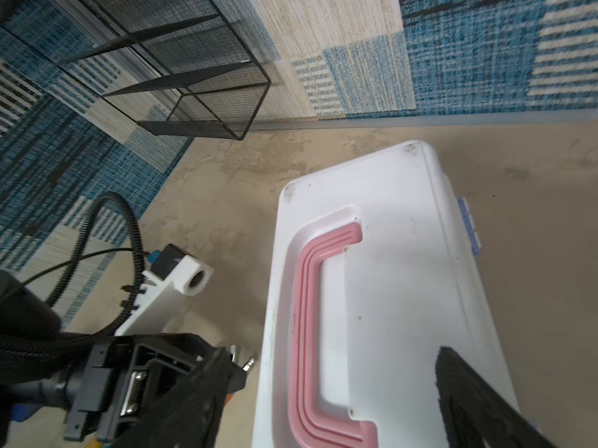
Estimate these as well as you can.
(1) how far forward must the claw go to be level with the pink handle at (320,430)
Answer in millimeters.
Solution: 13 mm
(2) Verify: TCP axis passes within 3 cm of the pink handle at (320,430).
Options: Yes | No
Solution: No
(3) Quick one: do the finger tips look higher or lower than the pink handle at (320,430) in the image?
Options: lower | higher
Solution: higher
